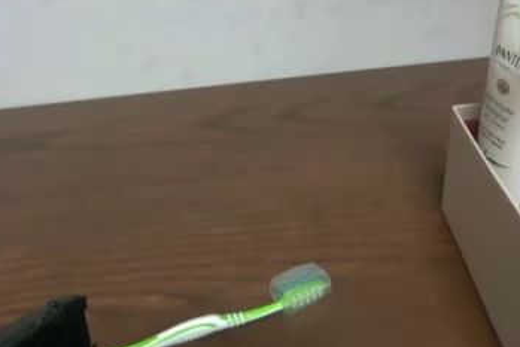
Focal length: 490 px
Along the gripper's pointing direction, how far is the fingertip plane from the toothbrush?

The along-axis distance from the fingertips to the toothbrush works out to 17.4 centimetres.

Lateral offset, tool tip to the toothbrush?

Relative to the jaws, the side-to-side position of the toothbrush is 0.6 centimetres left.

